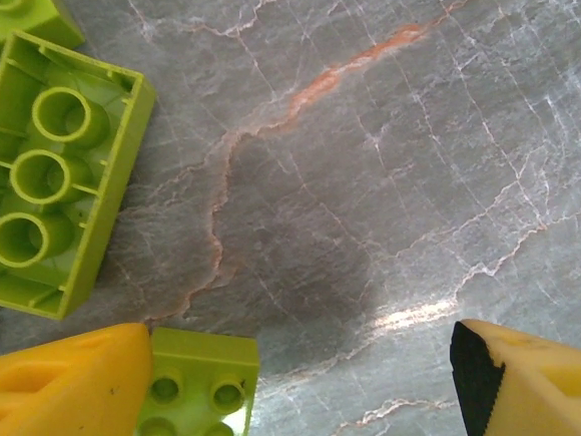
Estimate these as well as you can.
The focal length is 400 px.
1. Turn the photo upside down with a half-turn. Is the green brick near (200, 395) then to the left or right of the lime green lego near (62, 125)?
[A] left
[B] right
A
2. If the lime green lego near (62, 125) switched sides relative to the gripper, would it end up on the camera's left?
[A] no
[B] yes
A
